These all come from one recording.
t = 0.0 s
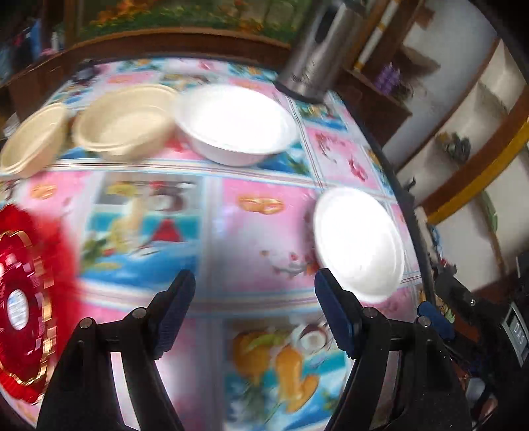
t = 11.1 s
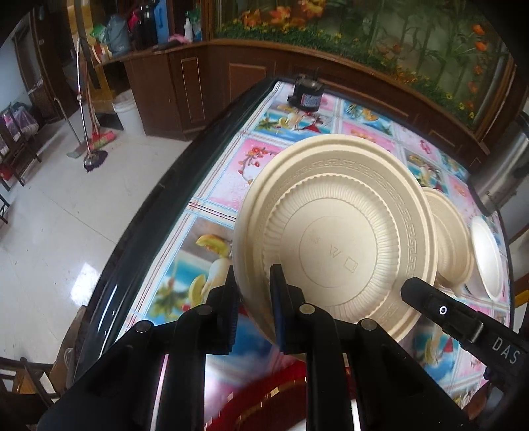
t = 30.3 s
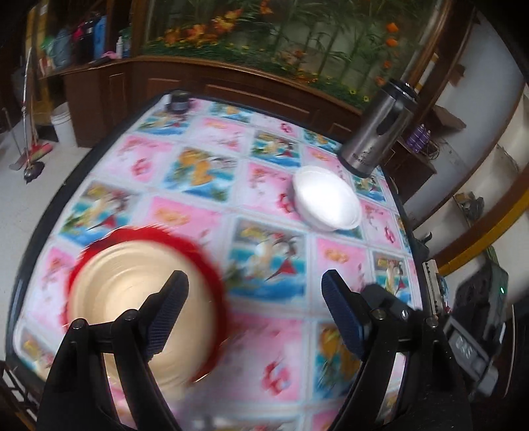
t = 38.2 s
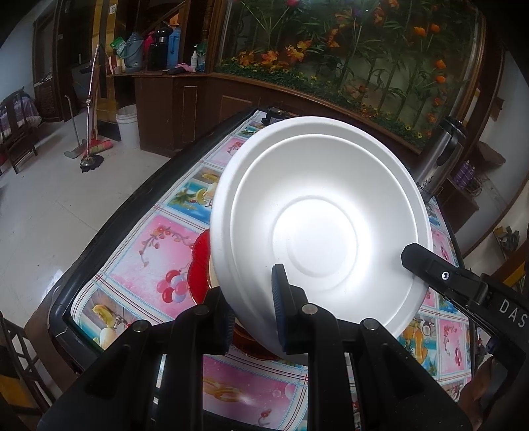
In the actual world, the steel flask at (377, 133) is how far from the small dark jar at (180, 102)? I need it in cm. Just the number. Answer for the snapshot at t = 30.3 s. 51.1
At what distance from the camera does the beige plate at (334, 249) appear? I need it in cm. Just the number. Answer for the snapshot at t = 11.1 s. 14.6
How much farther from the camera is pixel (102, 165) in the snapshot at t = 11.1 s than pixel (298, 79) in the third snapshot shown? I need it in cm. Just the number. 25.5
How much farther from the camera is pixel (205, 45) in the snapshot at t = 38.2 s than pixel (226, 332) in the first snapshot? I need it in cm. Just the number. 86.2
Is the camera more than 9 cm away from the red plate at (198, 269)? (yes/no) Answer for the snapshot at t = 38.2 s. Yes.
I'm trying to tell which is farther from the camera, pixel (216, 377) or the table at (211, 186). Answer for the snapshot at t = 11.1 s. table at (211, 186)
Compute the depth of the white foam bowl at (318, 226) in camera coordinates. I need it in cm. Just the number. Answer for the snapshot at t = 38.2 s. 14.6
